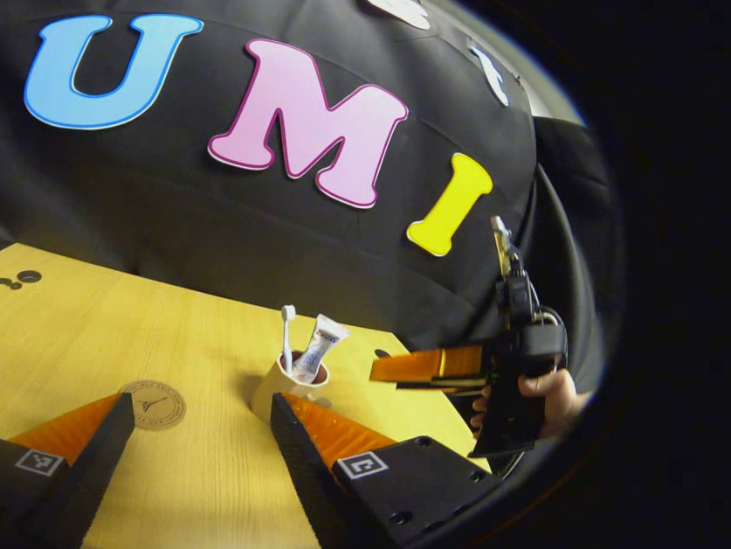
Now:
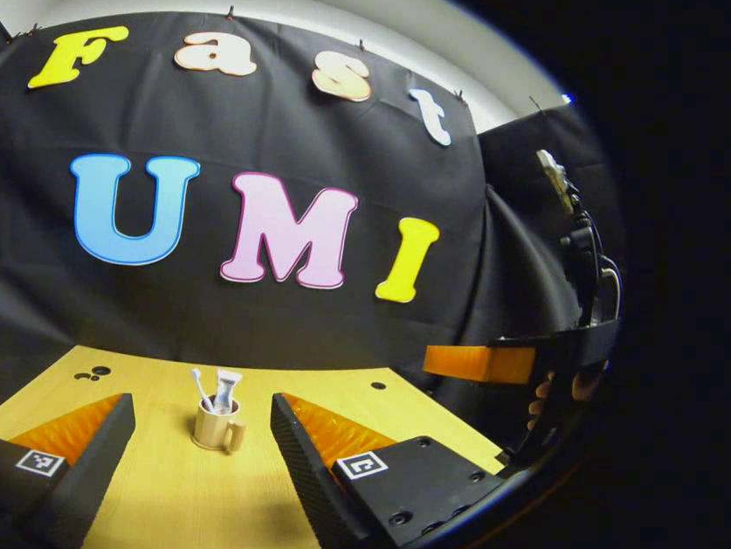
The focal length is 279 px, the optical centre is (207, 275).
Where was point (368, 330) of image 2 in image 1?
[385, 282]
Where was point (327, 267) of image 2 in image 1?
[359, 179]
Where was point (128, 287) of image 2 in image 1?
[85, 168]
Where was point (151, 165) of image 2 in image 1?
[138, 21]
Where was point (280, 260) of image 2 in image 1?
[298, 149]
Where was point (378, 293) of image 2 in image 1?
[410, 234]
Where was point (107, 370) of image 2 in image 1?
[38, 276]
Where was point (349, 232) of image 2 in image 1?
[392, 144]
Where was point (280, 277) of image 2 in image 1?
[294, 172]
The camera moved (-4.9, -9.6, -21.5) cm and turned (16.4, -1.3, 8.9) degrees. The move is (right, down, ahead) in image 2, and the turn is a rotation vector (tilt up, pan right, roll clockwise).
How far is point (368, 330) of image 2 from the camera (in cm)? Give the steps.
Same point in image 1: (385, 282)
Lens distortion: too large to triangulate
Estimated depth ≈ 78.9 cm
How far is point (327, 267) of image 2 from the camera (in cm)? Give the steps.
Same point in image 1: (359, 179)
Lens distortion: too large to triangulate
Estimated depth ≈ 73.6 cm
